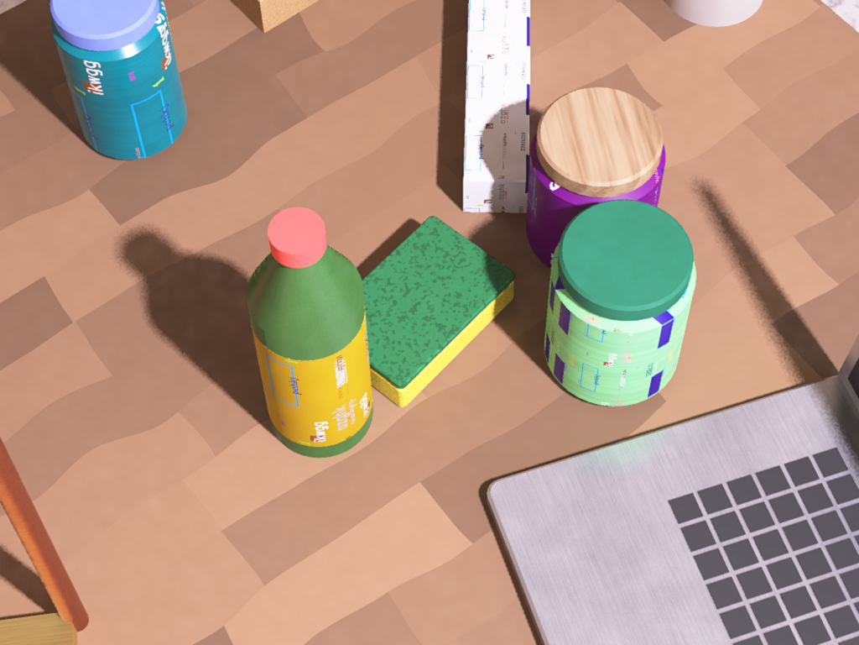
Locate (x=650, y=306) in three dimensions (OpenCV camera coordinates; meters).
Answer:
(0.126, -0.009, 0.954)

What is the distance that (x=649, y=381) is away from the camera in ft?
3.362

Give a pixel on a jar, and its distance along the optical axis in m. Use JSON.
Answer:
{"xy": [590, 160], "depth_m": 1.017}

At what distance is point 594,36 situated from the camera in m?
1.209

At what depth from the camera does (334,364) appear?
0.943 m

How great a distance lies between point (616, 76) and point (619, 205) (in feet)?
0.743

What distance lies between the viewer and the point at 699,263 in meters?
1.105

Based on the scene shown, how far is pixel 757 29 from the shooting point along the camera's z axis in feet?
3.973

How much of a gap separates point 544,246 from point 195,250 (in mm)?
234

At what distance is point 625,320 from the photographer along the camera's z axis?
3.156ft

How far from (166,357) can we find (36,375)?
8.3 centimetres

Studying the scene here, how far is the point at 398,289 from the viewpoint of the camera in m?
1.061

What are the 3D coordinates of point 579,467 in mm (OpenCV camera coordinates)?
(91, 88, 1013)

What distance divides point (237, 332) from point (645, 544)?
296mm

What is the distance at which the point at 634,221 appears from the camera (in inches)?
38.74

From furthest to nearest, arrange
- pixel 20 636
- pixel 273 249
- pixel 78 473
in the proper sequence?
pixel 78 473 → pixel 20 636 → pixel 273 249

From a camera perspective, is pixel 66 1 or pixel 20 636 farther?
pixel 66 1

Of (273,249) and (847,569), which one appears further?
(847,569)
